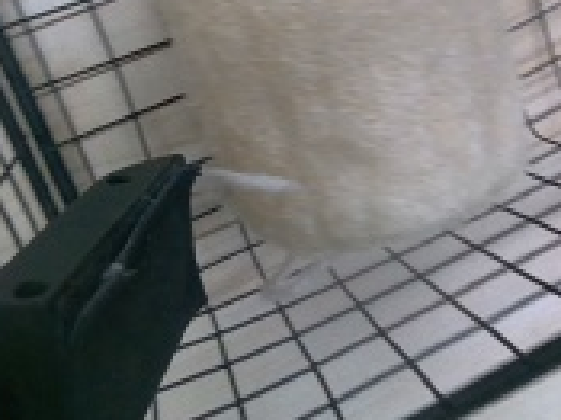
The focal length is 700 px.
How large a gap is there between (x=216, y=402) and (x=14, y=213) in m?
0.066

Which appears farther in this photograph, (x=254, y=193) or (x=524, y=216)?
(x=524, y=216)

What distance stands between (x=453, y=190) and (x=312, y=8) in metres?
0.036

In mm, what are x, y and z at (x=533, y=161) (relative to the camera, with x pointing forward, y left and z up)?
(182, -69, 13)

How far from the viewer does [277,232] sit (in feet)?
0.385

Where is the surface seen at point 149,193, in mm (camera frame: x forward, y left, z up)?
(86, 15, 2)

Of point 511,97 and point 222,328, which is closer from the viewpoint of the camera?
point 511,97

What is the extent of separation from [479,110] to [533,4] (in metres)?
0.080

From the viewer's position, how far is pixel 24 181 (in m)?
0.157

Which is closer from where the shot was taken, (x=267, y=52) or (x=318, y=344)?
(x=267, y=52)

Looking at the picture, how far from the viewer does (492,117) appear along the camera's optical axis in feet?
0.356

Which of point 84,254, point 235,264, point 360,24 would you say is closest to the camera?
point 84,254

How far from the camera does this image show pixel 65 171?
0.156 meters

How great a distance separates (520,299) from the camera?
19.2 cm

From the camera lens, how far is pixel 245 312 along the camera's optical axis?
0.576 feet

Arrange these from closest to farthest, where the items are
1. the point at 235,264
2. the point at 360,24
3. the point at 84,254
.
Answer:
the point at 84,254
the point at 360,24
the point at 235,264

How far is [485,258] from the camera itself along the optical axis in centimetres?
18.7

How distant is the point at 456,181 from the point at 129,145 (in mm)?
80

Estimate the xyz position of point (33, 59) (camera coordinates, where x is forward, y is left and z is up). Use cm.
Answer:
(15.0, 5.0, 3.2)

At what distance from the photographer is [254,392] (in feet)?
0.557

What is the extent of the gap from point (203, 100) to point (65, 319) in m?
0.054

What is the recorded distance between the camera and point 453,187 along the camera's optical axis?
4.28 inches

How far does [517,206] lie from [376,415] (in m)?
0.068
